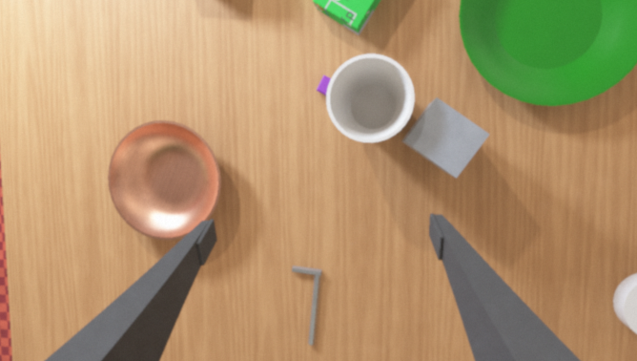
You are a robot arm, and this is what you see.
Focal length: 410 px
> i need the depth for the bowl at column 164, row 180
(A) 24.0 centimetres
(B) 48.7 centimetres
(B)
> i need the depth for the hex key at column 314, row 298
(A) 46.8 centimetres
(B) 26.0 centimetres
(A)
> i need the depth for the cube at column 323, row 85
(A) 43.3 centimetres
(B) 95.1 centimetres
(A)
